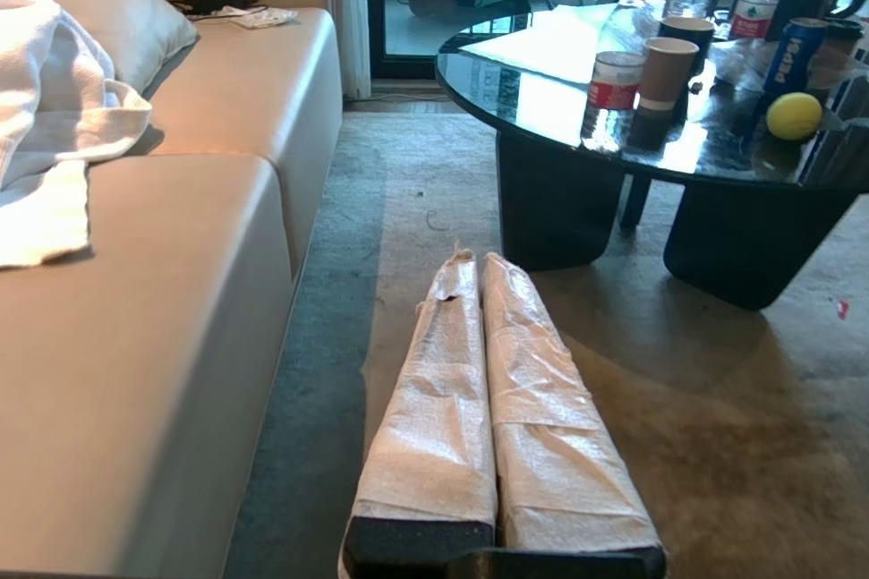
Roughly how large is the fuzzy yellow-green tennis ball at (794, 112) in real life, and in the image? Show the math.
True size ≈ 6.8 cm
Edges: (794, 92), (794, 140)
Size in the image = 140 - 92 = 48 px
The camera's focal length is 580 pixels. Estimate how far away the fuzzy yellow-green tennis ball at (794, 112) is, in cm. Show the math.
Depth = focal length · true size / size in the image = 580 · 6.8 / 48 = 82.2 cm
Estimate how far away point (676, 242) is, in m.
1.285
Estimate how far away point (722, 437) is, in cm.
97.7
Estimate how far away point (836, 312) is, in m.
1.233
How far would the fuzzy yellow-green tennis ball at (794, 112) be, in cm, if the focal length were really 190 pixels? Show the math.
Depth = focal length · true size / size in the image = 190 · 6.8 / 48 = 26.9 cm
